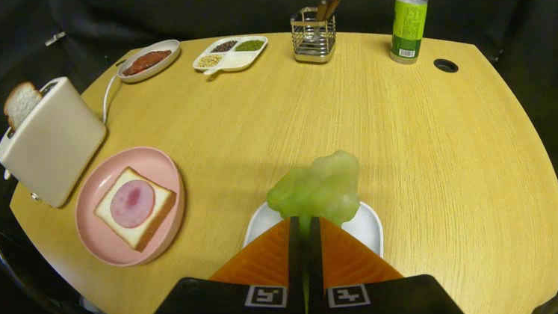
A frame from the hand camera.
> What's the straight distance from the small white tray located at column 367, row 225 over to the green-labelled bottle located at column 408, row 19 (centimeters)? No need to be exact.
39 centimeters
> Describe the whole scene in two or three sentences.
A gripper with orange fingers reaches over a light wooden table toward a piece of lettuce above a white plate. On the left are a white toaster with bread in it and a pink plate holding bread topped with a round pink slice. Along the back are a dish of reddish food, a divided white dish, a wire basket holding utensils and a green container.
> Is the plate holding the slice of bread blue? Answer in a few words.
No, it is pink.
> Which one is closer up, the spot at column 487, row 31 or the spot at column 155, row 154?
the spot at column 155, row 154
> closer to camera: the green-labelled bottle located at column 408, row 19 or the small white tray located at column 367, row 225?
the small white tray
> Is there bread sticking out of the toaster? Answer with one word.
Yes
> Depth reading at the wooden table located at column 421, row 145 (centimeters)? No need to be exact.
29 centimeters
